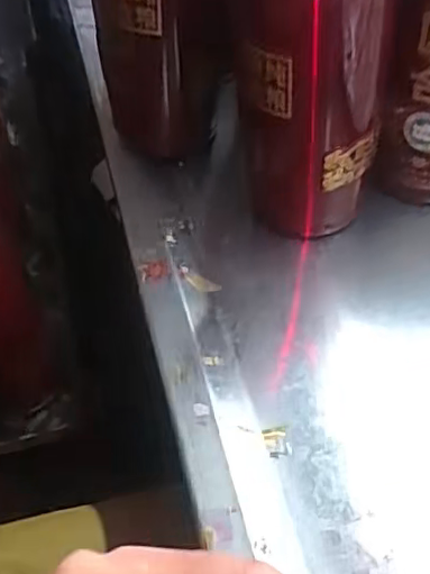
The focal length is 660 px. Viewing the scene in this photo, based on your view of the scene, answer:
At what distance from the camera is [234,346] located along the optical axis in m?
0.391

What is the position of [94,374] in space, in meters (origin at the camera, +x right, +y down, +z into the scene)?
(-0.125, 0.095, 0.695)

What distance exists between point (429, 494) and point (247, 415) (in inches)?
4.10

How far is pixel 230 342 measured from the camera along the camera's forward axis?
394 millimetres

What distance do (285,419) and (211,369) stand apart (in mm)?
53

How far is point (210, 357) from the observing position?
1.248 ft

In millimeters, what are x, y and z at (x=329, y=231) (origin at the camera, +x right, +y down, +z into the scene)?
(75, -33, 444)

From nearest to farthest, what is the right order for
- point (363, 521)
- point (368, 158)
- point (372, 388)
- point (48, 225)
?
point (363, 521) < point (372, 388) < point (368, 158) < point (48, 225)

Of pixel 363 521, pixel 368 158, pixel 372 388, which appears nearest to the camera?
pixel 363 521

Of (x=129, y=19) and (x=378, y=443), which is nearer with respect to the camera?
(x=378, y=443)

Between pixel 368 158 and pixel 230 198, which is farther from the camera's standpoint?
pixel 230 198

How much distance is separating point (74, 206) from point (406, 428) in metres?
0.510

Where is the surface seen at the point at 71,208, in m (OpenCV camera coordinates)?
(-0.154, -0.079, 0.750)

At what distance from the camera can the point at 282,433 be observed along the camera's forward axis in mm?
348

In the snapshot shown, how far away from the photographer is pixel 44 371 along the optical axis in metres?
0.537

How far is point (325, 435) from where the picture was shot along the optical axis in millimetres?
343

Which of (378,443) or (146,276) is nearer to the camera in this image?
(378,443)

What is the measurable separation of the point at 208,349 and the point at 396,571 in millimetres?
161

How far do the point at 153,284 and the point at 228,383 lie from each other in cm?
8.9

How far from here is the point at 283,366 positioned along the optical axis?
0.375 metres

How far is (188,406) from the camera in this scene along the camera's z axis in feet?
1.162

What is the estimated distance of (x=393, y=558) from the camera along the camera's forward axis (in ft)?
0.963
